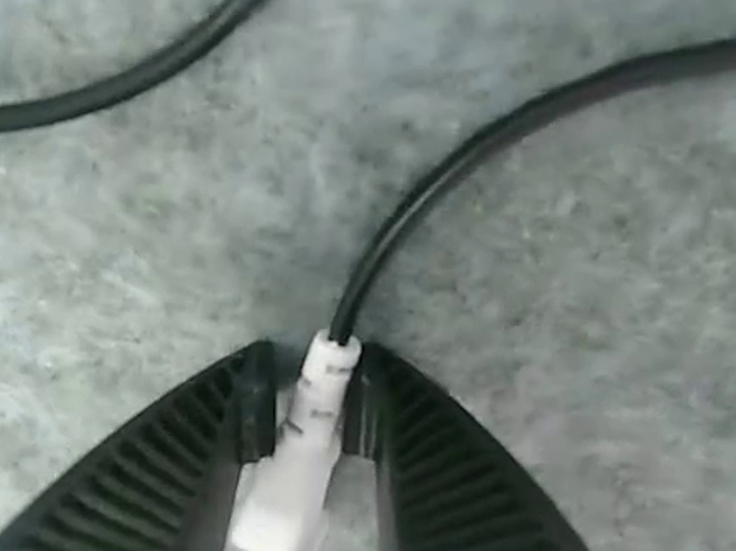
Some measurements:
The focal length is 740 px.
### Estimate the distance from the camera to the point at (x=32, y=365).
The camera is 4.7 inches from the point at (x=32, y=365).

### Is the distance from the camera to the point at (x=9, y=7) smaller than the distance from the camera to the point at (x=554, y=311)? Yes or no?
Yes

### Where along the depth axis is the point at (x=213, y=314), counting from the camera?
Its depth is about 4.5 inches.

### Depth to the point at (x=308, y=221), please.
It's roughly 4.2 inches from the lens.

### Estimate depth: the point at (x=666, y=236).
About 4.3 inches.

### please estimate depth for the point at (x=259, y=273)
It's 4.4 inches away.

